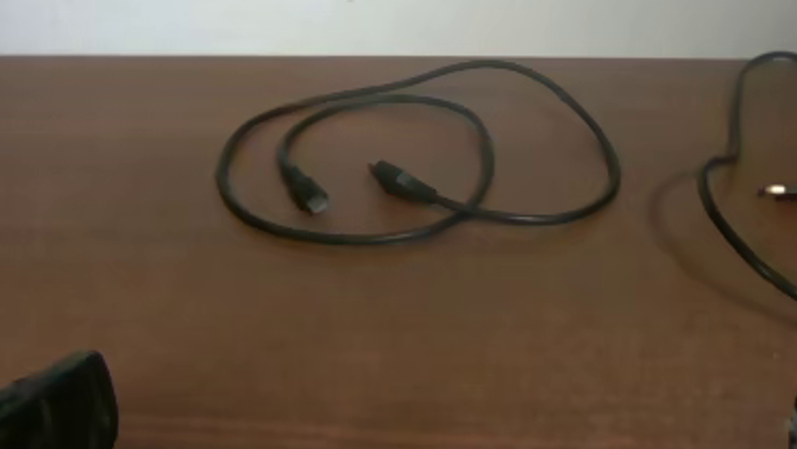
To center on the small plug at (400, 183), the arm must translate left.
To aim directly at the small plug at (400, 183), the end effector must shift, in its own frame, down.
